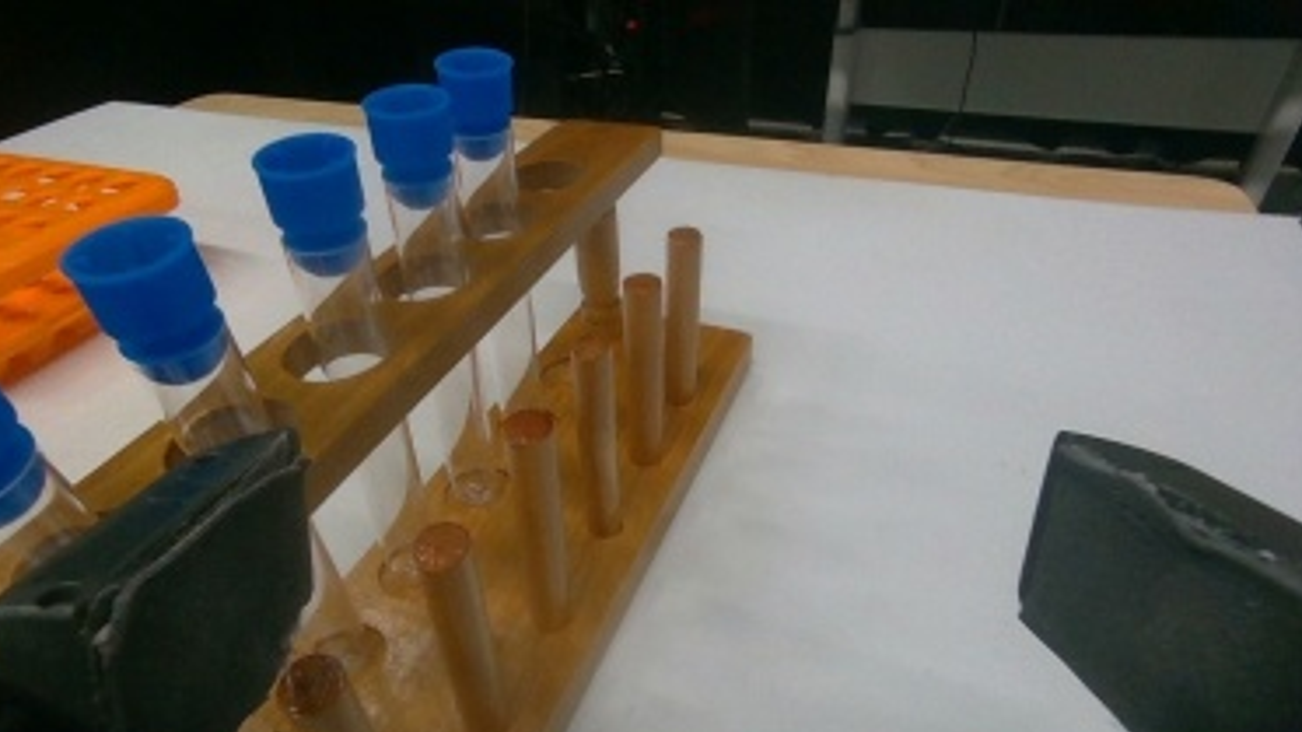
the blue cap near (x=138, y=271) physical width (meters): 0.014
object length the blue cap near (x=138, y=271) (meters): 0.023
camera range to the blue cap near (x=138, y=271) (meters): 0.095
